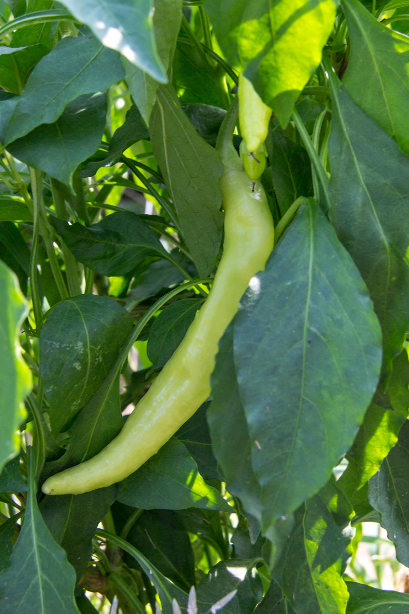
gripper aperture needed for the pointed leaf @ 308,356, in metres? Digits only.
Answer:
0.059
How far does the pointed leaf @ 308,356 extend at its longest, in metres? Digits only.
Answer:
0.125
